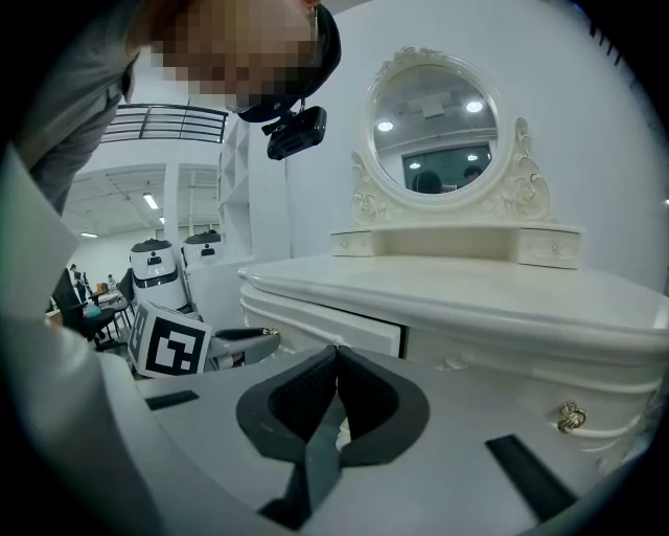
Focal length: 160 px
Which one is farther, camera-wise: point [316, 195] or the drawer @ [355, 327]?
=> Point [316, 195].
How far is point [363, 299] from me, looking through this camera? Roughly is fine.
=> 0.17m.
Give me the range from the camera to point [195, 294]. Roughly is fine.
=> 0.60m.
